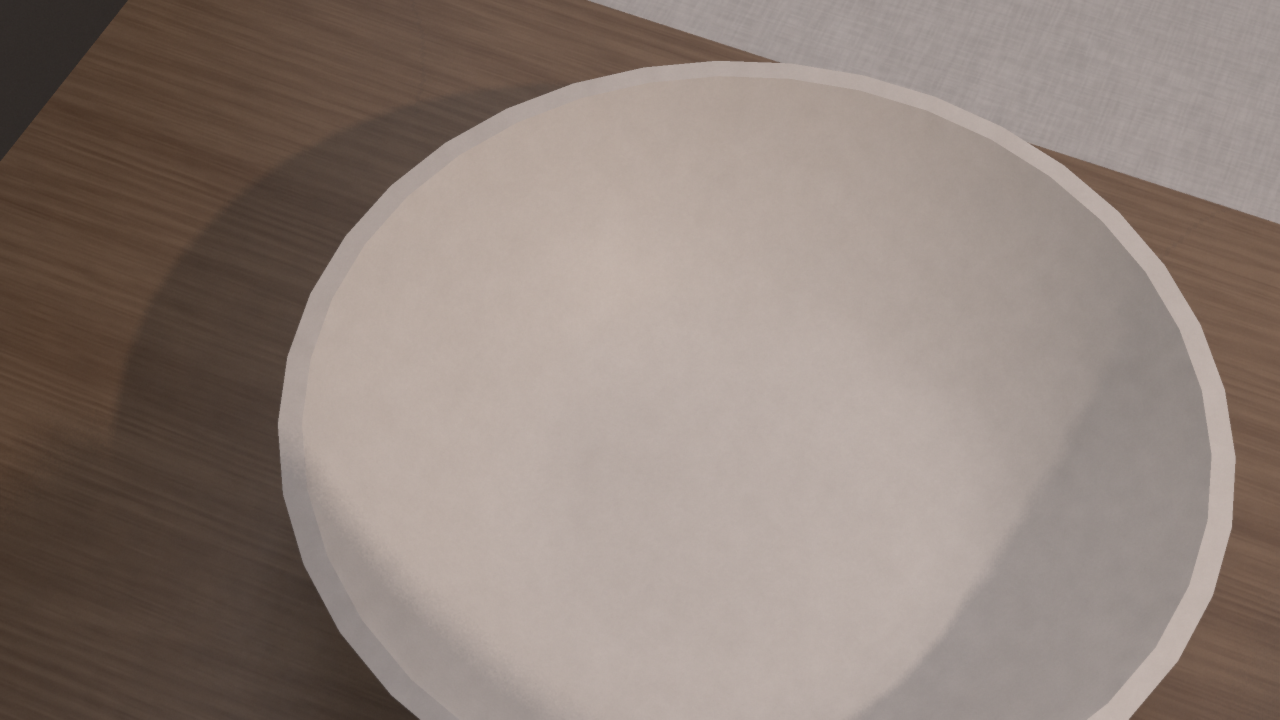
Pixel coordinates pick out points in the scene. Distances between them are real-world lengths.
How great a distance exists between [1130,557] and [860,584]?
0.04 meters

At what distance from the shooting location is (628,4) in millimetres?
1670

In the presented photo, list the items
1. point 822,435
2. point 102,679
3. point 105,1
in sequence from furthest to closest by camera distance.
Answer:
point 105,1 > point 822,435 > point 102,679

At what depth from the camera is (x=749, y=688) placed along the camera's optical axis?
0.30 m

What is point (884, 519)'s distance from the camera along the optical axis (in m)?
0.32

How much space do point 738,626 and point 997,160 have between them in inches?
2.94

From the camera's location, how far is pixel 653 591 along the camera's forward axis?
1.010 feet

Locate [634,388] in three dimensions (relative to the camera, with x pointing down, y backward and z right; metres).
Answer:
(0.004, -0.328, -0.001)

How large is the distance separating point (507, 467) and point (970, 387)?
0.07 m

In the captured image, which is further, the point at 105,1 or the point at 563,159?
the point at 105,1

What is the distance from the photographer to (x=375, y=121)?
36.2cm

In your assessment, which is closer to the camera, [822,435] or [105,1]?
[822,435]

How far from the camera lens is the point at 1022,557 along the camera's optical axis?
12.16 inches

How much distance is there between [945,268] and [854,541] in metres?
0.04

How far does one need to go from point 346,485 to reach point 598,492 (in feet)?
0.13

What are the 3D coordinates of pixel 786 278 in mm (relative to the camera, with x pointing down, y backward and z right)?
(-12, -334, 21)

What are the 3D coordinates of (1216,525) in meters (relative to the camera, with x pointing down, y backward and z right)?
(0.020, -0.283, 0.071)

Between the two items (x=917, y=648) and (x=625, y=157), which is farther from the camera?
(x=625, y=157)

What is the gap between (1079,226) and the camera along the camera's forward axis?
1.032ft

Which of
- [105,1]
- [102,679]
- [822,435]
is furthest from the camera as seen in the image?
[105,1]

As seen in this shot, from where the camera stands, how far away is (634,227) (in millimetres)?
332

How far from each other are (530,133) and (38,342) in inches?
3.11

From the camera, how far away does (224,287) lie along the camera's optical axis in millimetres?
341
